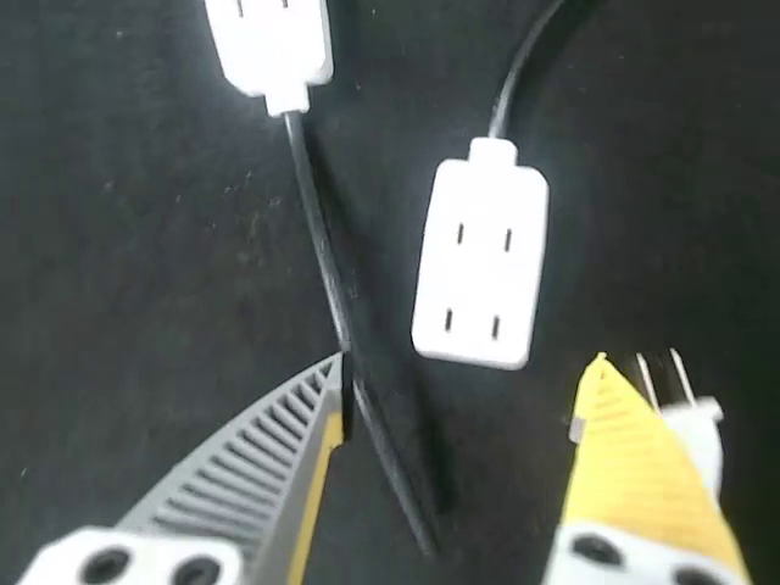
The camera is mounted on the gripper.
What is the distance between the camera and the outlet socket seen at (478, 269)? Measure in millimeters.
131 mm.
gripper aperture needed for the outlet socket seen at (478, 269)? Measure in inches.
1.1 in.
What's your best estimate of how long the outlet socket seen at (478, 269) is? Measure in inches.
2.2 in.
